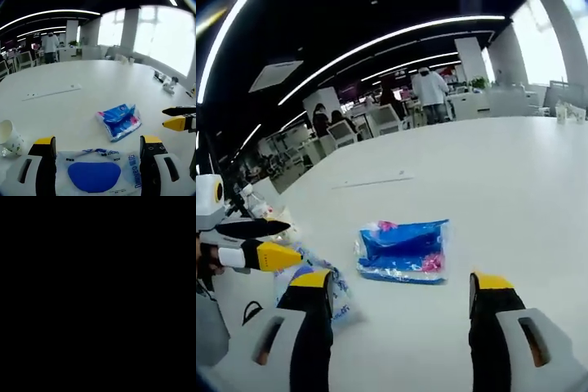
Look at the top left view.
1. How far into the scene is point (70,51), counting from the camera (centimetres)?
262.0 cm or so.
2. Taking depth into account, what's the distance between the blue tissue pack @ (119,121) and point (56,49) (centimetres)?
Roughly 279.1 cm.
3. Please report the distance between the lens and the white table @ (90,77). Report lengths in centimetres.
It's about 51.8 cm away.
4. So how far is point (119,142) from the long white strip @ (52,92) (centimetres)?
Looks like 33.9 cm.
